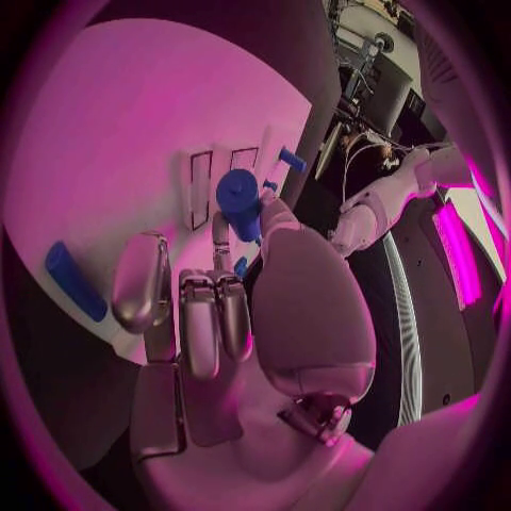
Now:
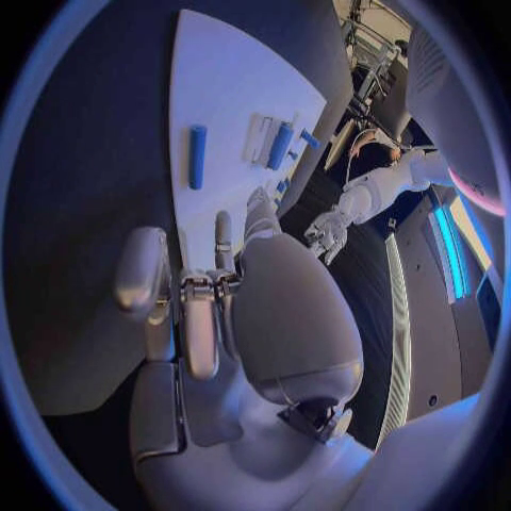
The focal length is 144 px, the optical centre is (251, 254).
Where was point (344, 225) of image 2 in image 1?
[345, 255]
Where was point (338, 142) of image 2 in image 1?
[327, 148]
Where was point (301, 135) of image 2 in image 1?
[280, 157]
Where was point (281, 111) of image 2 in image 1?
[237, 132]
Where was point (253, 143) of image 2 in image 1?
[187, 204]
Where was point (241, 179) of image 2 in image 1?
[189, 251]
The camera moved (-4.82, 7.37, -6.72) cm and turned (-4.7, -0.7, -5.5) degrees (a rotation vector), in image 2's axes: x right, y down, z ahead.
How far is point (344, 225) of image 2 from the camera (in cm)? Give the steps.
Match in image 1: (345, 255)
Lens distortion: too large to triangulate
Depth by eye: about 38.3 cm
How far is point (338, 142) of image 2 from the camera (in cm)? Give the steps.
Match in image 1: (327, 148)
Lens distortion: too large to triangulate
Depth by eye: about 127.1 cm
